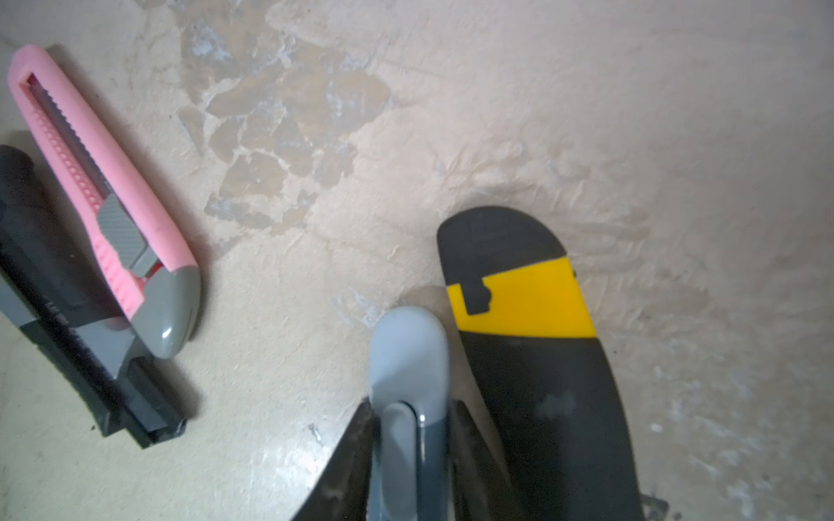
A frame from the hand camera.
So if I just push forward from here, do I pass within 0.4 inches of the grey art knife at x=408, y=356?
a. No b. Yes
a. No
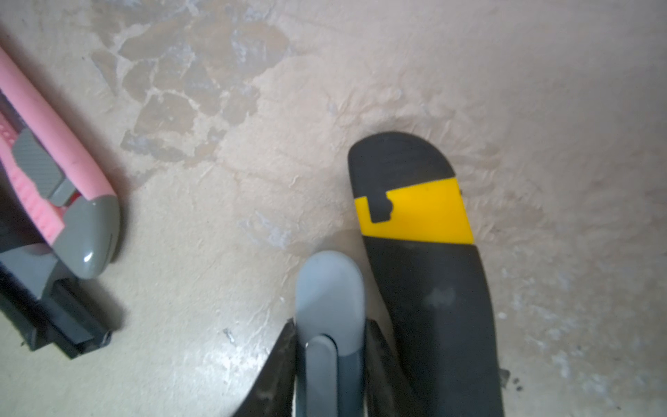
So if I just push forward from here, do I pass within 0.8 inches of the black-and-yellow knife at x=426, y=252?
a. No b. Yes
a. No
